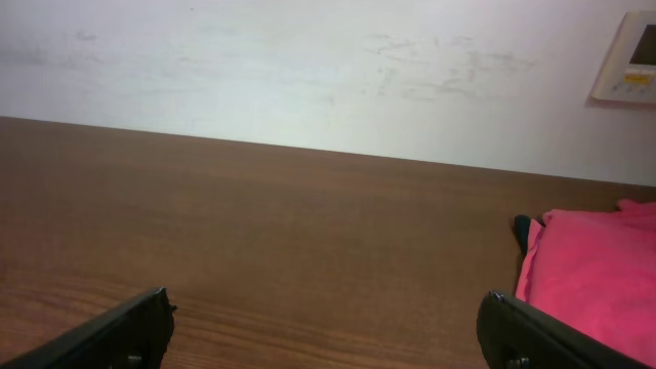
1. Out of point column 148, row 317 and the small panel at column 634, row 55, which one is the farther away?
small panel at column 634, row 55
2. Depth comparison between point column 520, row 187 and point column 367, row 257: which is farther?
point column 520, row 187
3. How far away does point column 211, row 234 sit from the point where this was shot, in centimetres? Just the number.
39.9
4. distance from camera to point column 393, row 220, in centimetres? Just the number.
44.1
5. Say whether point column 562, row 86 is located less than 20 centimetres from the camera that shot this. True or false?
False
